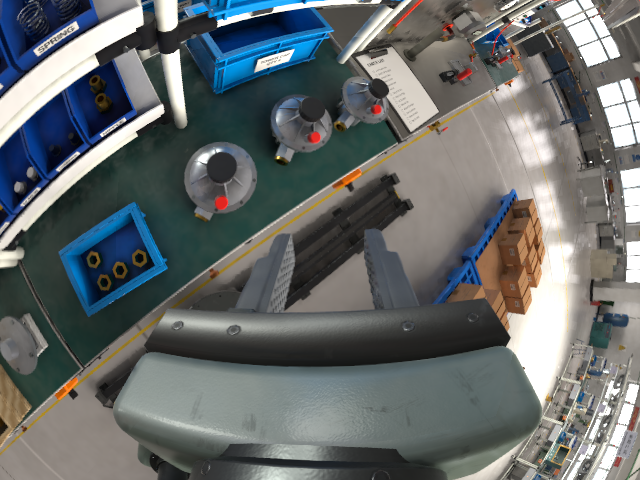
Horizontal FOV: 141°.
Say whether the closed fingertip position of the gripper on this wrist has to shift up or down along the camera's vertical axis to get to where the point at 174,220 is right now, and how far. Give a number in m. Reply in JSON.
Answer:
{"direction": "up", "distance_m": 0.044}

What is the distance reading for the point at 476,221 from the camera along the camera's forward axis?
1.997m

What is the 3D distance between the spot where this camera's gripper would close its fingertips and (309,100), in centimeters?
39.0

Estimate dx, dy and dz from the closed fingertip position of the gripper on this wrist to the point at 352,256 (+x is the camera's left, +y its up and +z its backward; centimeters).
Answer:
(-18.1, -9.1, -132.3)

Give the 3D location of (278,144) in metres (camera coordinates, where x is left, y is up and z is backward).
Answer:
(0.096, 0.220, -0.568)

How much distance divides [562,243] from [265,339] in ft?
17.858

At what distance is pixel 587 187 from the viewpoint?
13.287 ft

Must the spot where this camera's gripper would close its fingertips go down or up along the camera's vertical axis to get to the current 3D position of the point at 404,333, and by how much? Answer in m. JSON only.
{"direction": "down", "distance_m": 0.022}

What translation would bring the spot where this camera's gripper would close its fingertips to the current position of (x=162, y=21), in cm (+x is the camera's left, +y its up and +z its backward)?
(19.1, 26.1, -2.5)

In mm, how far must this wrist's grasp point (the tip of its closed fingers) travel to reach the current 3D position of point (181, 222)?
438

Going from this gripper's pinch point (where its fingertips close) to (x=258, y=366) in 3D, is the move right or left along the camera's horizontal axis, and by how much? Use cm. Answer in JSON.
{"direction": "left", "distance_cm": 2.1}

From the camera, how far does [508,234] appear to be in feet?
6.385

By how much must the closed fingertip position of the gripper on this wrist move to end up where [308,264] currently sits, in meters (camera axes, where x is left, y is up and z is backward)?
(0.065, -0.124, -1.186)

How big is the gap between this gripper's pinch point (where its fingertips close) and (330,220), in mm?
1248

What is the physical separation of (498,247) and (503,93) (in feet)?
7.791

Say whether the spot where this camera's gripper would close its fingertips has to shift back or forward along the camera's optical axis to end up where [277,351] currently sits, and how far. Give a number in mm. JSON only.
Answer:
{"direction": "back", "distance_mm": 100}

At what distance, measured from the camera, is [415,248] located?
1682 millimetres

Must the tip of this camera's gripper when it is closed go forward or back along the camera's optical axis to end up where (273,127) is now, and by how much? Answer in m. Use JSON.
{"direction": "forward", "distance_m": 0.315}

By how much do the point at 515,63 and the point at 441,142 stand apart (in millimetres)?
1102

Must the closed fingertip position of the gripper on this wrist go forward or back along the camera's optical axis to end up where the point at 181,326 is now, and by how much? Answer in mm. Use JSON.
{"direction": "back", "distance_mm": 92}
